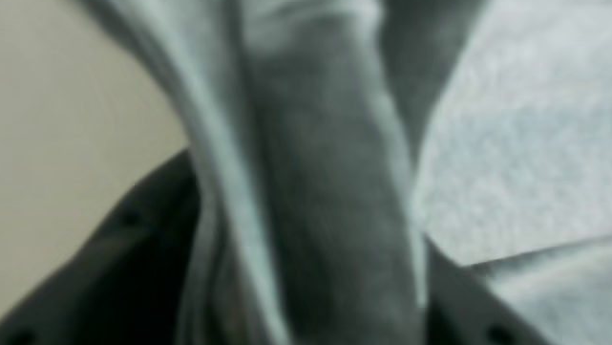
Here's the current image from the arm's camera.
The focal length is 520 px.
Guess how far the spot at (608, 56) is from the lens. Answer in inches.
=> 6.2 in
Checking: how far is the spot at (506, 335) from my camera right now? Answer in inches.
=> 2.6 in
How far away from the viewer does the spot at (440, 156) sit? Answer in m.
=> 0.145 m
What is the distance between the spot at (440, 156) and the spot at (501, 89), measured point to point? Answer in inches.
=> 1.0 in
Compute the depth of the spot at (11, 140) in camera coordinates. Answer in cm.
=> 12.5 cm
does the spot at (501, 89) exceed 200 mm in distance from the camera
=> No
